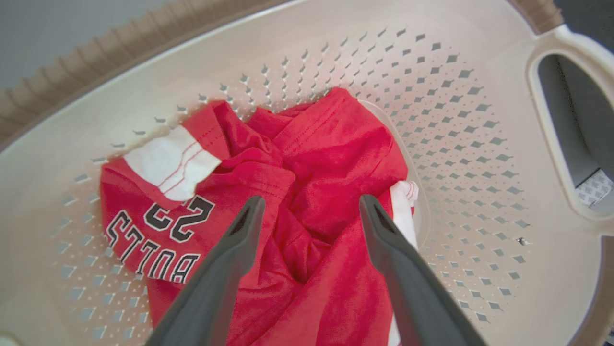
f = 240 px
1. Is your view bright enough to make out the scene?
Yes, the lighting is even and bright enough to see the scene clearly.
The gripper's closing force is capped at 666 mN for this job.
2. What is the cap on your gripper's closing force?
666 mN
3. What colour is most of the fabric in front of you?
Bright red
4. What's the camera depth reading for the surface at (203, 42)?
94 millimeters
5. What is the true 3D distance from the surface at (174, 99) to the basket located at (460, 120)?
187 millimeters
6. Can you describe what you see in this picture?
Your two dark gripper fingers are above a pale perforated basket holding crumpled red fabric with white patches and dark lettering outlined in white.
7. Ranking the clothing located at (331, 158) and the printed numbers located at (181, 221) by distance from the camera, which comes out farther?
The clothing
